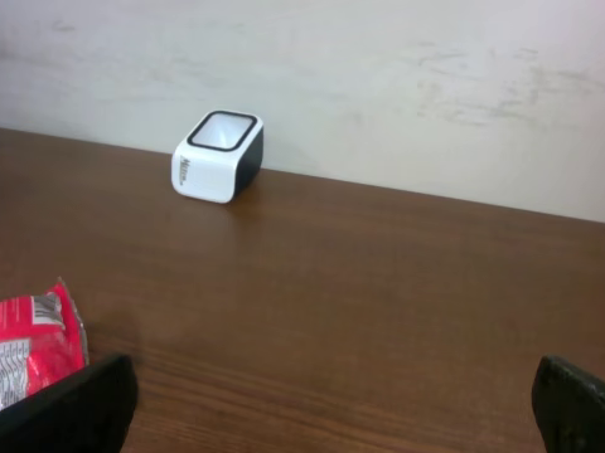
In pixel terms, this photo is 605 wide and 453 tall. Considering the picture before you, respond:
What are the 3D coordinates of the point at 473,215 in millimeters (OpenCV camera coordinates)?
(241, -15, 557)

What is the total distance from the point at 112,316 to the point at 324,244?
8.82 inches

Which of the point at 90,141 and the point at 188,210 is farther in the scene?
the point at 90,141

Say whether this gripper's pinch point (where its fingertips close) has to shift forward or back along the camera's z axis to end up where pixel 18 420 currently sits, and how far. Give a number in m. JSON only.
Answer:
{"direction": "back", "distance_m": 0.029}

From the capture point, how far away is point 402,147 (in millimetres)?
585

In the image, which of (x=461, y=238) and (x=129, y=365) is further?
(x=461, y=238)

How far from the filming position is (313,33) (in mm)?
543

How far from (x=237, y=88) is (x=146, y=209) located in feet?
0.735

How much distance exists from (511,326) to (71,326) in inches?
14.17

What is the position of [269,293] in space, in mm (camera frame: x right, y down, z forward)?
(-30, 63, 387)

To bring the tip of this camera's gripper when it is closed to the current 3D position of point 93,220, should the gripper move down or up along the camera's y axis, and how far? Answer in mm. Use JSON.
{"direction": "up", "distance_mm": 41}

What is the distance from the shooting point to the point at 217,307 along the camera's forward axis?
368 mm

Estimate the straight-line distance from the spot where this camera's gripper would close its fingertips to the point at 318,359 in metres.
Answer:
0.236

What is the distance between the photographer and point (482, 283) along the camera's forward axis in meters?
0.417

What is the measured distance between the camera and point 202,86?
2.031 feet

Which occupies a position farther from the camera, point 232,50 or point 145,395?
point 232,50

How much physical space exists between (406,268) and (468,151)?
0.232 meters

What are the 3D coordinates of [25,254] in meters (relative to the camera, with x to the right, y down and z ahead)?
(-0.272, 0.028, 0.423)

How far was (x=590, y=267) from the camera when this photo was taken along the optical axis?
456 mm

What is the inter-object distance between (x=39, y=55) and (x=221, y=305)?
56.0 centimetres

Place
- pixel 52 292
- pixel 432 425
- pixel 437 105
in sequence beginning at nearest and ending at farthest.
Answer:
pixel 432 425
pixel 52 292
pixel 437 105

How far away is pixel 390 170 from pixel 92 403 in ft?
1.849

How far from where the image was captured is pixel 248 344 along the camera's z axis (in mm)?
331

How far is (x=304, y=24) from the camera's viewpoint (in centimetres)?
54.1

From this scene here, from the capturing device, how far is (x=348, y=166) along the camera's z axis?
2.035 feet

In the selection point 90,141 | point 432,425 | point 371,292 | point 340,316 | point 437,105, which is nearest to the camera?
point 432,425

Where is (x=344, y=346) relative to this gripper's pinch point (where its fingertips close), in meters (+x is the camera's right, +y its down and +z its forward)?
(0.028, 0.064, 0.238)
